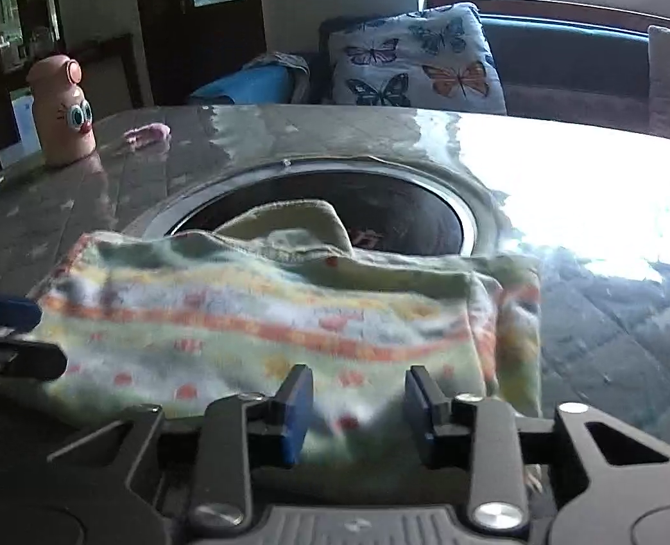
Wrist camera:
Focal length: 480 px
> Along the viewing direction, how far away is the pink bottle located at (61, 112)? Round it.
The pink bottle located at (61, 112) sits about 21 inches away.
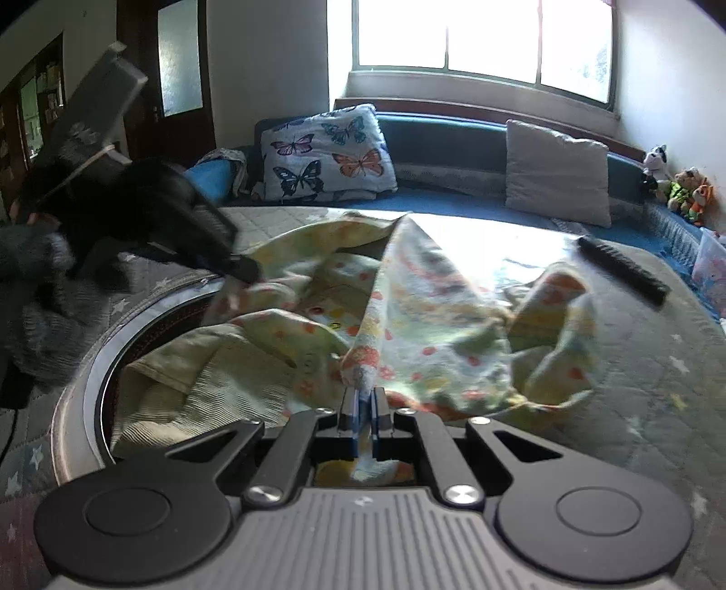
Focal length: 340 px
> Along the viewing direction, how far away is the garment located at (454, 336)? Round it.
The garment located at (454, 336) sits about 9 inches away.
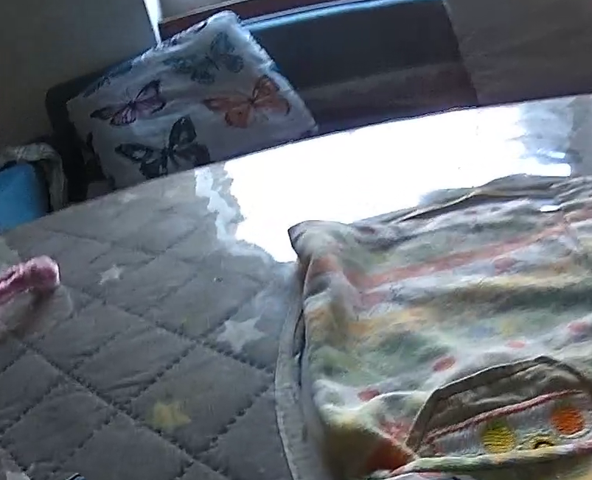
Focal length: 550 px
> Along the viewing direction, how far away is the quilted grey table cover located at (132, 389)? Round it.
The quilted grey table cover located at (132, 389) sits about 10 inches away.
